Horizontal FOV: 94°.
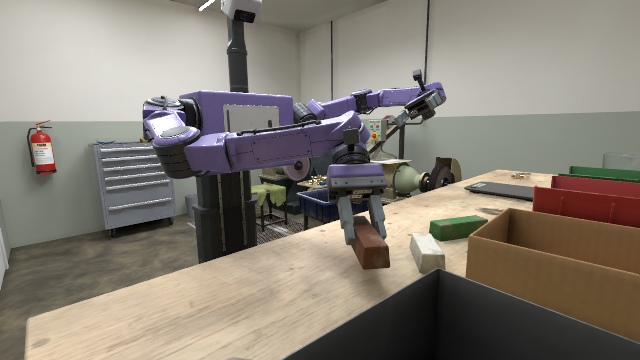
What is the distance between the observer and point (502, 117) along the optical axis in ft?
9.546

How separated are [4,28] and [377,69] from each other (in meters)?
3.755

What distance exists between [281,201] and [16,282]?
2.219m

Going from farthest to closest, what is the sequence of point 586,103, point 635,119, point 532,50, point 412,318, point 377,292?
point 532,50 → point 586,103 → point 635,119 → point 377,292 → point 412,318

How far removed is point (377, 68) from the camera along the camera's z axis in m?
3.874

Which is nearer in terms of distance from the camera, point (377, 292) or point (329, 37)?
point (377, 292)

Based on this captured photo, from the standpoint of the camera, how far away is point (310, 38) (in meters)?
4.701

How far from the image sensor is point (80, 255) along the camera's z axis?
2.723 meters

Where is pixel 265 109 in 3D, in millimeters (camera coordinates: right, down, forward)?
(-178, -230, 986)

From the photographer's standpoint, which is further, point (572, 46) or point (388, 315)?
point (572, 46)

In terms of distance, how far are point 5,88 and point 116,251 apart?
1792 millimetres

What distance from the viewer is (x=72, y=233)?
321.2 centimetres

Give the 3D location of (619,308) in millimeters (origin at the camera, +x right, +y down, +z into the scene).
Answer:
(288, 123, 290)

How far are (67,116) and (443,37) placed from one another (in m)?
3.985

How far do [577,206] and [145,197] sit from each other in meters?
3.575

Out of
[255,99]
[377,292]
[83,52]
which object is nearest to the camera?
[377,292]

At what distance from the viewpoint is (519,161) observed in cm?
285.4

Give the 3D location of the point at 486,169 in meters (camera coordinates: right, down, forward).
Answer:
(1.698, -0.107, 3.076)

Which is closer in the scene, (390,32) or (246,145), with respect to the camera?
(246,145)

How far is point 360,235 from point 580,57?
3057 mm

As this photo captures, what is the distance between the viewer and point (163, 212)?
11.055ft

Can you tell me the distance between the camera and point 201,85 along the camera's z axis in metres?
3.929

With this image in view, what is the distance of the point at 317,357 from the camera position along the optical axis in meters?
0.173
